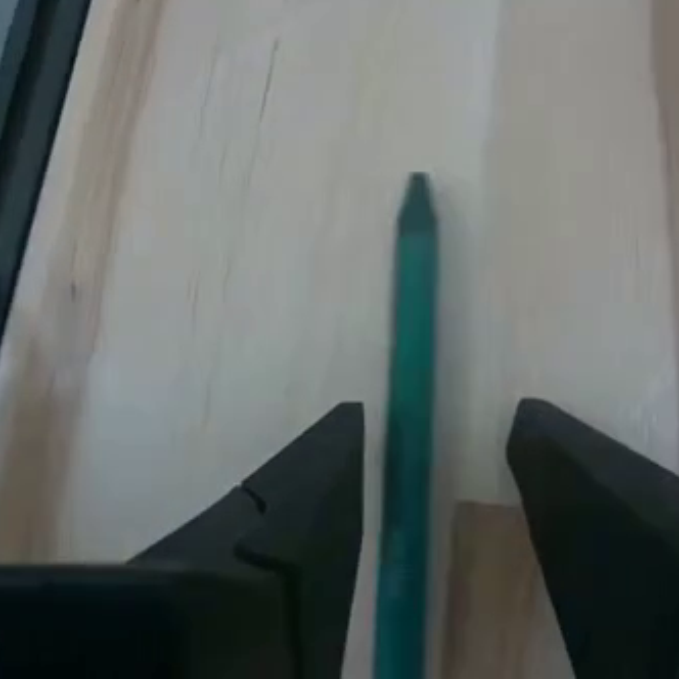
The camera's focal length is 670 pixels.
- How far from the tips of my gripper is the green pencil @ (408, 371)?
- 14 mm.
